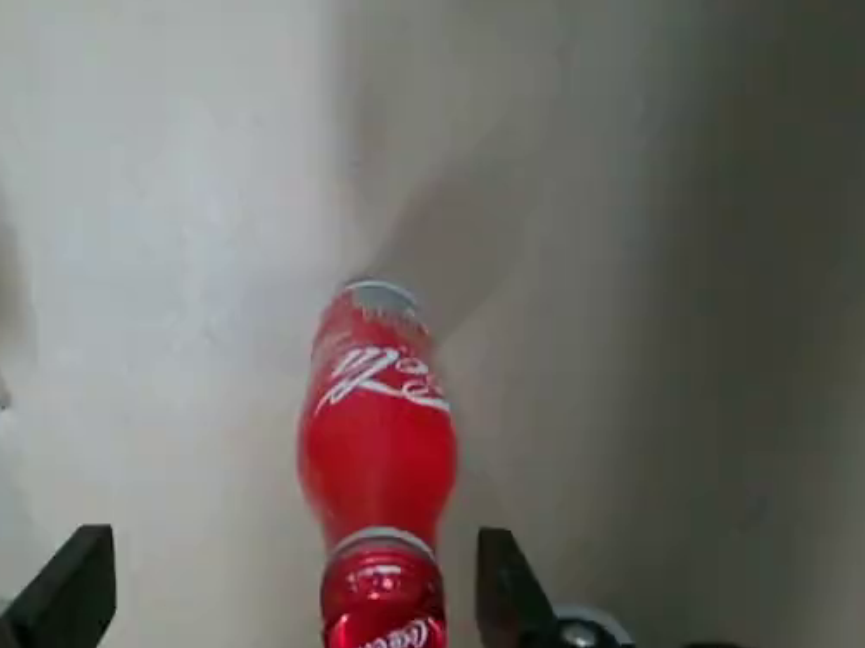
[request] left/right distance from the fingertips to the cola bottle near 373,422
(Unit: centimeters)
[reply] right 1.9 centimeters
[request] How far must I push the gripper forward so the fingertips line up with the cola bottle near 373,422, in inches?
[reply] 1.7 inches
